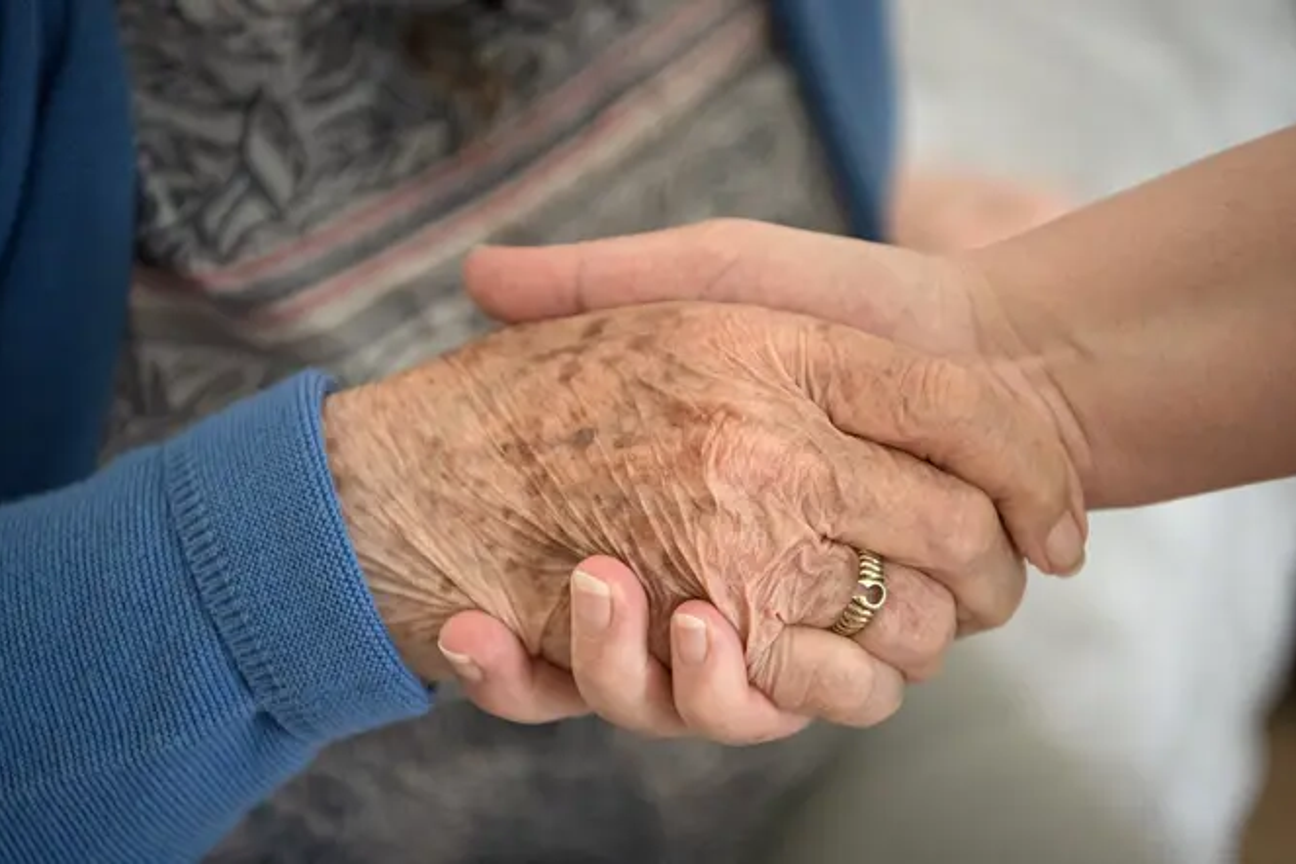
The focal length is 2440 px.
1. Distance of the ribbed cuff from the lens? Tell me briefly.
Close to 55.8 centimetres.
